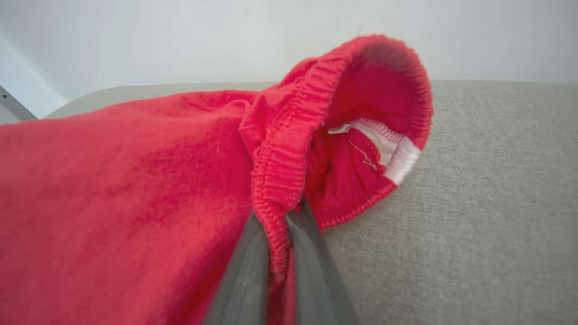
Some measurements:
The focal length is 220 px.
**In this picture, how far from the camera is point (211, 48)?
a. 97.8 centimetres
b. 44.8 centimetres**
b

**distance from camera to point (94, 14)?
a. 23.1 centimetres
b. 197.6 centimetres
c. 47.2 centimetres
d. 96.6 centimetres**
c

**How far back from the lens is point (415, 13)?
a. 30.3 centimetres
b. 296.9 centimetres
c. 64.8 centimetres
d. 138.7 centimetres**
a

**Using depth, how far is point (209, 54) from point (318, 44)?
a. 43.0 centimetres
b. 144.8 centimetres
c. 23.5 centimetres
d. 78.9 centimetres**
c

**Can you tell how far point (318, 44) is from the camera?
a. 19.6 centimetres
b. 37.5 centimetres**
b

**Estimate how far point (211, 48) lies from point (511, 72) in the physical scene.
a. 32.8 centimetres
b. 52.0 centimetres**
b

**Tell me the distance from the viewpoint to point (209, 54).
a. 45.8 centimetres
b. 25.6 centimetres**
a

